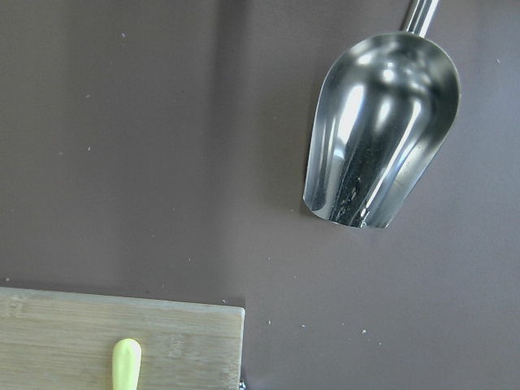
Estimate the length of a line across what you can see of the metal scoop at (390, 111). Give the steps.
Real size ≈ 9.6 cm
Edges: (319, 95), (450, 126)
Apparent size = √((450 - 319)² + (126 - 95)²) = 135 px
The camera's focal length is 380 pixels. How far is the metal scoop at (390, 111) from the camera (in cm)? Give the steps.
Distance from the camera = focal length × real size / apparent size = 380 × 9.6 / 135 = 27.0 cm
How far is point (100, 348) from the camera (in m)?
0.308
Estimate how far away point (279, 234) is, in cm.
31.4
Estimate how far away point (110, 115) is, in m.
0.308
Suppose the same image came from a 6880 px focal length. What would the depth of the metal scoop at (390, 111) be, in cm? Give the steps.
Distance from the camera = focal length × real size / apparent size = 6880 × 9.6 / 135 = 489.2 cm
